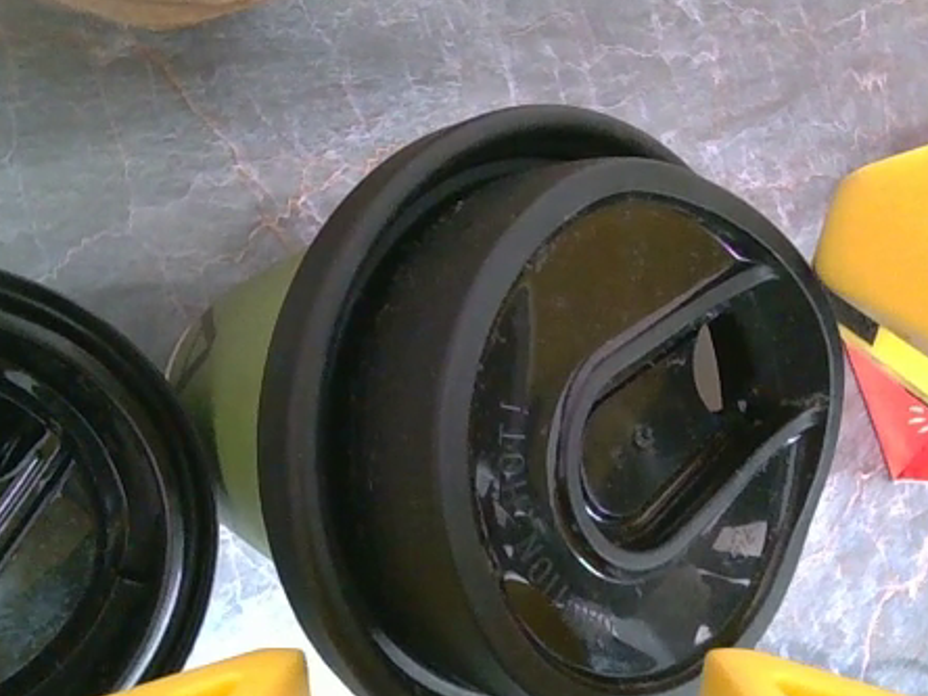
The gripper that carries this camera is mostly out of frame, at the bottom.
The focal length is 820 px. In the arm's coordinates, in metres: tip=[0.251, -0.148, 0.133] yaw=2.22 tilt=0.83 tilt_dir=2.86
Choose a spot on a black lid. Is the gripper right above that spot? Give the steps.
Black lid: pixel (567, 423)
Going straight down, the gripper lands at: (500, 685)
Offset right in the image ≈ 0.010 m
Offset up in the image ≈ 0.030 m
Image right, in the arm's axes = (cos(yaw), sin(yaw)) = (cos(2.22), sin(2.22)) = (-0.605, 0.797)
Image up, in the arm's axes = (-sin(yaw), cos(yaw)) = (-0.797, -0.605)
Move = offset right × image right + offset up × image up = 0.010 × (-0.605, 0.797) + 0.030 × (-0.797, -0.605) = (-0.030, -0.010) m
New position = tip + move = (0.251, -0.148) + (-0.030, -0.010) = (0.221, -0.158) m
Length of the move = √((-0.030)² + (-0.010)²) = 0.032 m
Lined up (within 0.02 m)? 0.032 ≥ 0.02, so no
